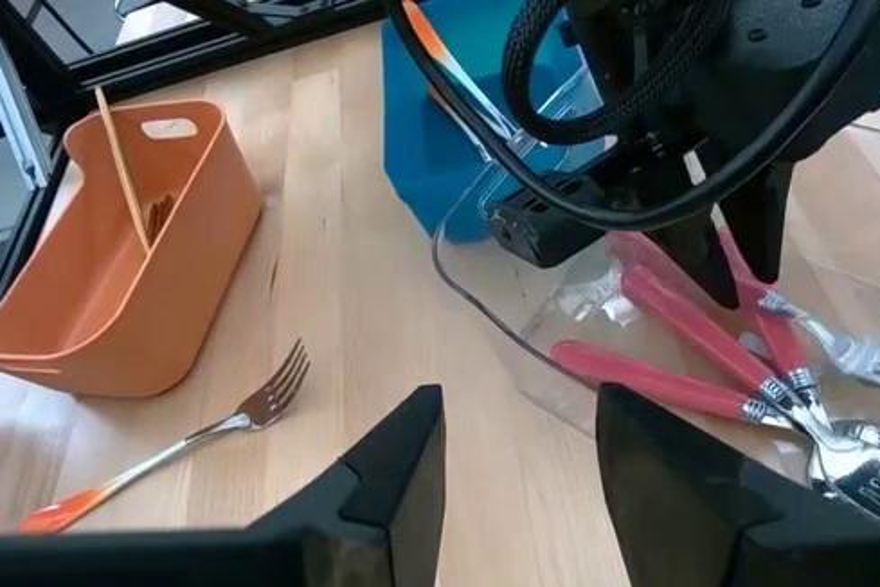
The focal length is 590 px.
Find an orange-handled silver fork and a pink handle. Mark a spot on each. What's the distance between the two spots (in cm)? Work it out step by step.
Orange-handled silver fork: at (263, 407), depth ≈ 34.8 cm
Pink handle: at (594, 362), depth ≈ 30.3 cm
Offset across the image ≈ 18.9 cm
Depth offset = 34.8 - 30.3 = 4.5 cm
Total distance = sqrt(offset across the image^2 + depth offset^2) = sqrt(18.9^2 + 4.5^2) = 19.4 cm
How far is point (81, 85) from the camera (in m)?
0.60
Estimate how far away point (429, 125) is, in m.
0.45
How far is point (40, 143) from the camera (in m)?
0.56
